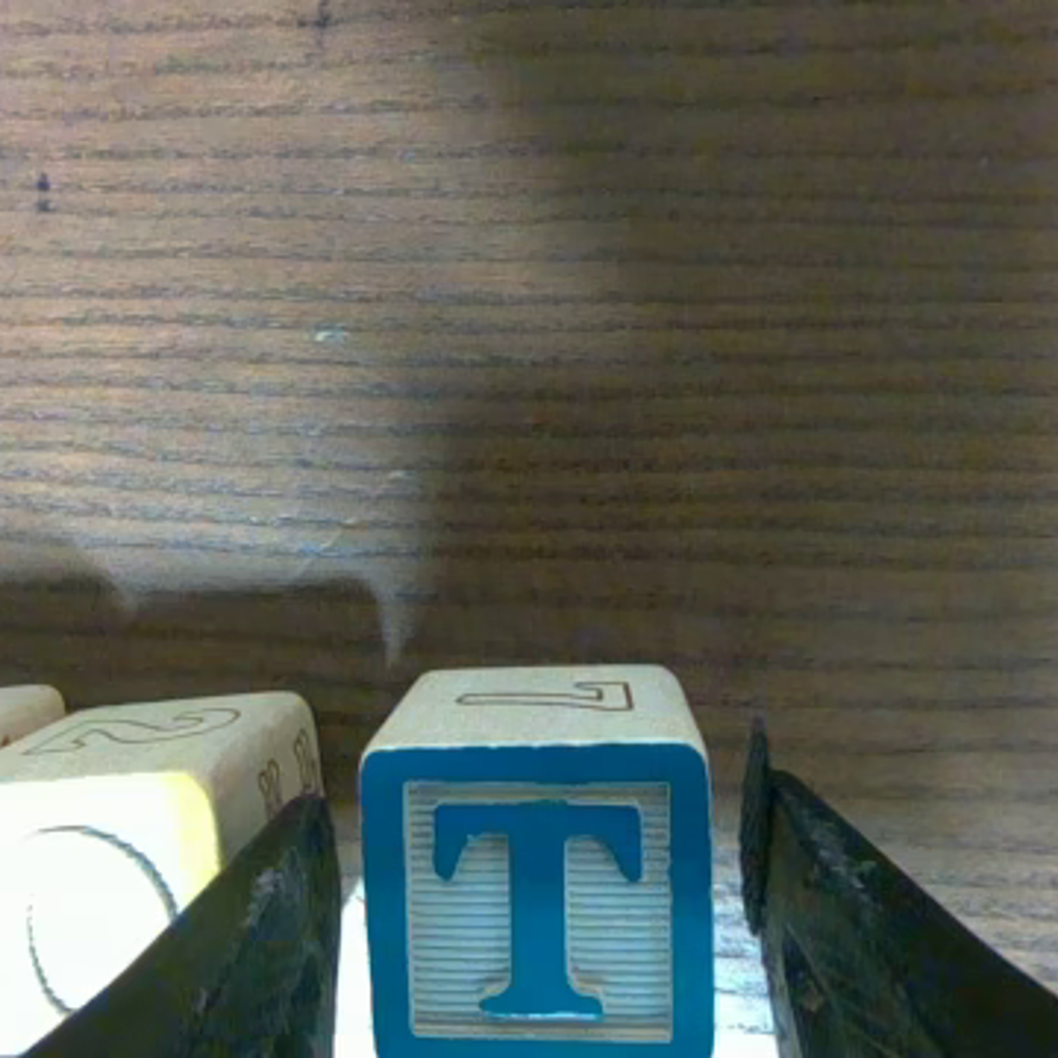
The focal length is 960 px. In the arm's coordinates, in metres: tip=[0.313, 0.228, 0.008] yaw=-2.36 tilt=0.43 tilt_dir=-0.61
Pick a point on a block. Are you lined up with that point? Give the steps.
Block: pixel (536, 765)
Going straight down, the gripper lands at: (520, 875)
Error right in the picture ≈ 0.003 m
Error up in the picture ≈ 0.014 m
Picture right, in the arm's axes = (cos(yaw), sin(yaw)) = (cos(-2.36), sin(-2.36)) = (-0.710, -0.704)
Picture up, in the arm's axes = (-sin(yaw), cos(yaw)) = (0.704, -0.710)
Move = error right × picture right + error up × picture up = 0.003 × (-0.710, -0.704) + 0.014 × (0.704, -0.710) = (0.008, -0.012) m
New position = tip + move = (0.313, 0.228) + (0.008, -0.012) = (0.321, 0.216) m
Distance to move = √(0.008² + (-0.012)²) = 0.014 m
Lined up (within 0.02 m)? 0.014 < 0.02, so yes
